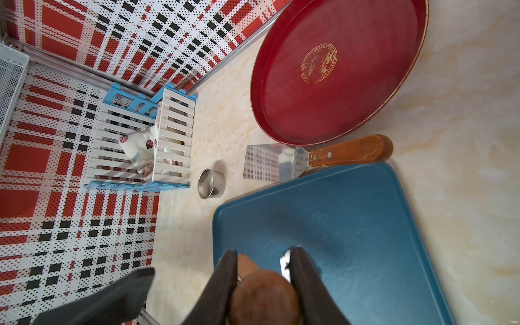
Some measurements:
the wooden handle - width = 0.023 m
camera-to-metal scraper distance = 0.363 m
